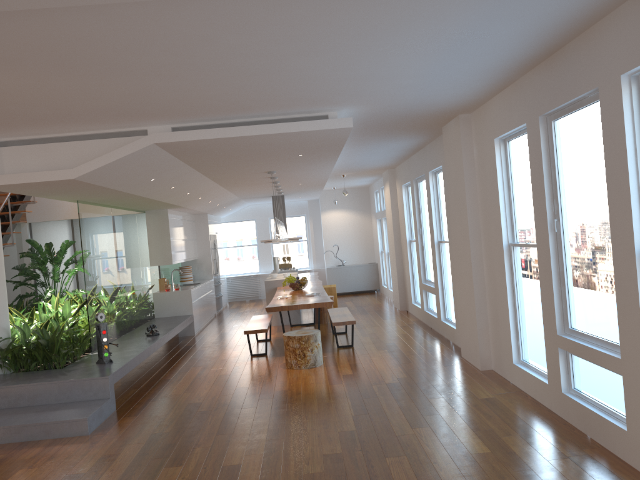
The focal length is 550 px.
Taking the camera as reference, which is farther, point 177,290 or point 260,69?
point 177,290

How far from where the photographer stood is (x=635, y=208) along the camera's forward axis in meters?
3.16

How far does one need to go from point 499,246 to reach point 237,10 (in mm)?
3565

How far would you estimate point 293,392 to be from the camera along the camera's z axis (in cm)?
566

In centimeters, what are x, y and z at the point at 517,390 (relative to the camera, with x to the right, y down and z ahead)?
(180, 138, 506)

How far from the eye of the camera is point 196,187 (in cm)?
823

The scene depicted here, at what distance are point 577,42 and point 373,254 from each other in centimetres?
1101

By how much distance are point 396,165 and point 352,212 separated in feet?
14.5

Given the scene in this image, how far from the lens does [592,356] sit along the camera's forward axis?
3747mm

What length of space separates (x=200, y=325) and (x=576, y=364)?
7488 mm

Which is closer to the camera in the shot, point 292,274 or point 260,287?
point 292,274

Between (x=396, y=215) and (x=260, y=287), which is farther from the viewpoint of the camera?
(x=260, y=287)

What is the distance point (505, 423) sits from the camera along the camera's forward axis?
4.28 meters

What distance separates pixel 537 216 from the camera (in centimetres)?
443

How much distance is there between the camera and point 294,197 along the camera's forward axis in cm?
1319

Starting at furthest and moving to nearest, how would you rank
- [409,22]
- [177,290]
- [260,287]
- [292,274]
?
[260,287], [292,274], [177,290], [409,22]

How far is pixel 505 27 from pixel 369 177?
8479 mm

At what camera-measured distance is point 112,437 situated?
4766 millimetres

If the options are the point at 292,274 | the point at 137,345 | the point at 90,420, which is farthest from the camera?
the point at 292,274

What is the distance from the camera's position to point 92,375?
5.58 metres

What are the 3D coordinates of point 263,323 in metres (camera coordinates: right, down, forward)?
(-0.81, 1.19, 7.93)

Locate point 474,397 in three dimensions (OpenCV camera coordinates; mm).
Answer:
(1386, 1414, 4968)

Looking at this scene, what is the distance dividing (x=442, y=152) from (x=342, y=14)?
14.5ft
